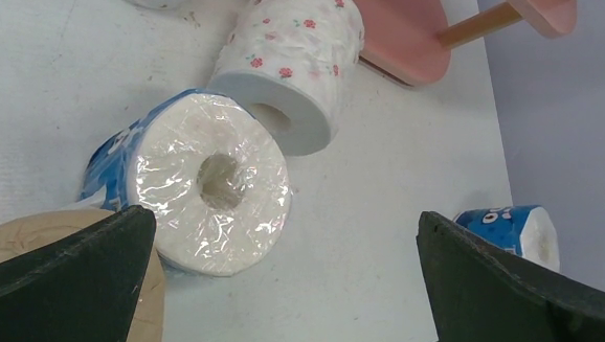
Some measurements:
Operator: i need the depth for pixel column 201, row 177
Reply in plain English.
Robot: Estimated at 0.262 m.
Operator: how far away is pixel column 321, row 244 from the camera in this shot
Reply in plain English.
Robot: Approximately 0.459 m.
Operator: Camera distance of pixel column 202, row 169? Reply in plain English.
Robot: The camera is 0.264 m from pixel column 202, row 169.
Operator: Based on this photo, what's the distance between pixel column 199, row 104 and pixel column 442, row 157? Reply in plain English.
Robot: 0.453 m or so.
Operator: Please determine whether pixel column 166, row 176 is closer to the camera than pixel column 442, row 157.
Robot: yes
Operator: Work out how far pixel column 199, row 104 is from the camera's viewpoint. Reply in plain English.
Robot: Depth: 0.270 m.
Operator: Where along the depth axis is pixel column 517, row 16, counting from the camera? Reply in plain English.
Robot: Estimated at 0.538 m.
Operator: So how far is pixel column 517, row 16 from pixel column 321, row 244? Reply in plain English.
Robot: Approximately 0.361 m.
